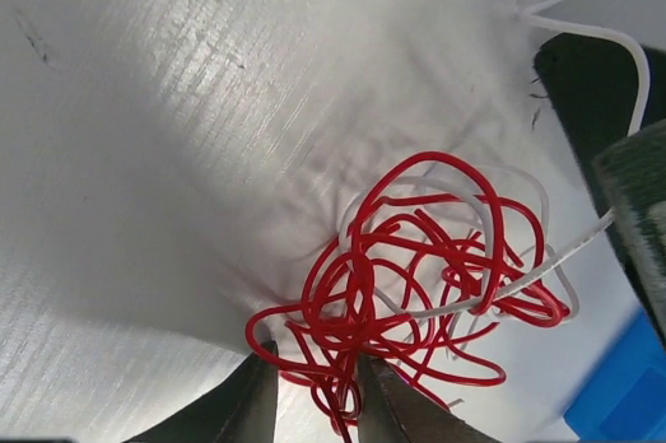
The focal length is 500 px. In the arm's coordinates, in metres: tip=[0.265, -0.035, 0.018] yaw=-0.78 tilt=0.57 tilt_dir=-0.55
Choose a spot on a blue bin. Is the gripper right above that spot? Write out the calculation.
Blue bin: pixel (632, 399)
Where the gripper would land: (314, 353)
Error right in the picture ≈ 0.231 m
Error up in the picture ≈ -0.164 m
Picture right, in the arm's axes = (cos(yaw), sin(yaw)) = (cos(-0.78), sin(-0.78)) = (0.711, -0.703)
Picture up, in the arm's axes = (-sin(yaw), cos(yaw)) = (0.703, 0.711)
Move = error right · picture right + error up · picture up = 0.231 · (0.711, -0.703) + (-0.164) · (0.703, 0.711) = (0.049, -0.279) m
Target = tip + move = (0.265, -0.035) + (0.049, -0.279) = (0.314, -0.314) m
Distance to move = √(0.049² + (-0.279)²) = 0.283 m
Lined up (within 0.02 m)? 0.283 ≥ 0.02, so no
